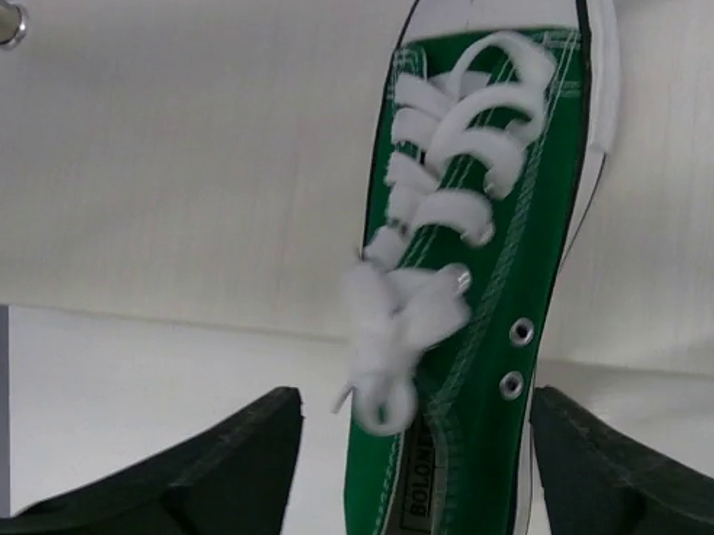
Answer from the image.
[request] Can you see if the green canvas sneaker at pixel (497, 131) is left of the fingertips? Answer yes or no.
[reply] No
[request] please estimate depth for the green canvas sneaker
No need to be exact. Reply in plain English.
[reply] Looks like 17 centimetres.
